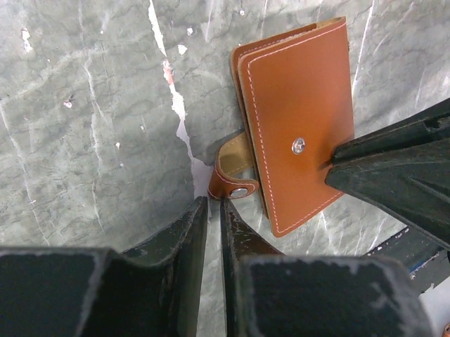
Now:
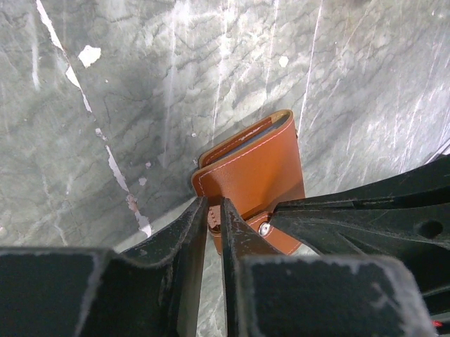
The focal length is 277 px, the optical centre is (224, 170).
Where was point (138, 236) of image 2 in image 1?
[170, 116]
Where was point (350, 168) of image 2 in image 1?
hidden
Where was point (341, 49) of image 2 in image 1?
out of view
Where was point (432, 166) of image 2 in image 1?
moved
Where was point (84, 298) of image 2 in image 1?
on the gripper
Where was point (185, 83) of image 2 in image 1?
out of view
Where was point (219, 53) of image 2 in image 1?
out of view
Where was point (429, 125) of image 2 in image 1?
out of view
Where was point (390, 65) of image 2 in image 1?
out of view
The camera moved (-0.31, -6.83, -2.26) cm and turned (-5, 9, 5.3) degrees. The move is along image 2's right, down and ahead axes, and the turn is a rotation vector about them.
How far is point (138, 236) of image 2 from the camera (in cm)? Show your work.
In image 1: (170, 116)
Lens distortion: small
With the camera's turn undone = (170, 116) rotated by (5, -9, -5.3) degrees = (115, 95)
Parallax in y = 95 - 236 = -141 px
Pixels from centre = 95 - 170 = -75 px
Depth = (focal length * move down - pixels from centre * move ahead) / parallax = (277 * (-6.83) - (-75) * (-2.26)) / (-141) = (-1891.91 - 169.5) / (-141) = -2061.41 / (-141) = 14.6 cm
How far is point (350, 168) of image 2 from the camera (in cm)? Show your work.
In image 1: hidden, so can't triangulate
Depth ~ 26.9 cm
